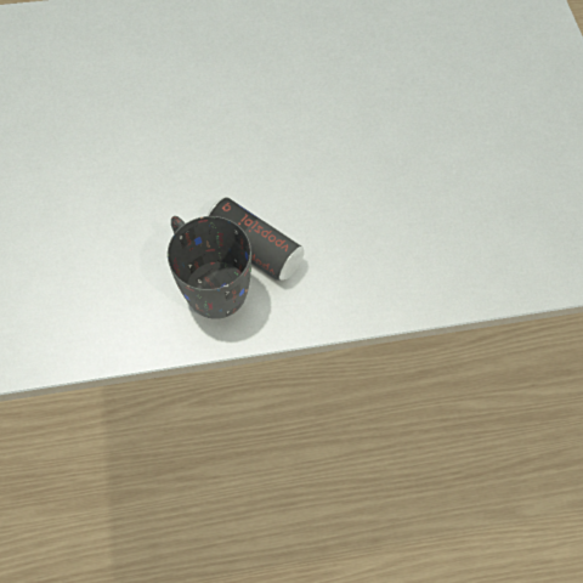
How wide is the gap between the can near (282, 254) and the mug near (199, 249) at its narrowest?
0.012m.

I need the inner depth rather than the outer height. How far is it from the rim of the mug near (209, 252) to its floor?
0.106m.

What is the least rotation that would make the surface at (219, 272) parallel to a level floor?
0°.

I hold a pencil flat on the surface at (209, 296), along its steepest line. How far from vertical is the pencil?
2°.

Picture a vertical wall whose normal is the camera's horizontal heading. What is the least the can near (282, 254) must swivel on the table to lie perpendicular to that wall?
56°.

